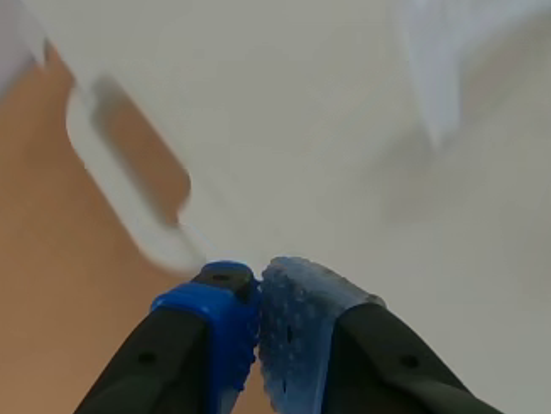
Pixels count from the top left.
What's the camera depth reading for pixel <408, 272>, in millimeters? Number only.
263

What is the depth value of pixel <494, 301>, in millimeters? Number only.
247

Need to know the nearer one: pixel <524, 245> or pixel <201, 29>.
pixel <524, 245>

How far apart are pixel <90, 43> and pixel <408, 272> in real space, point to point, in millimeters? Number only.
228

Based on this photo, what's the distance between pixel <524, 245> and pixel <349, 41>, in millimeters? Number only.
120

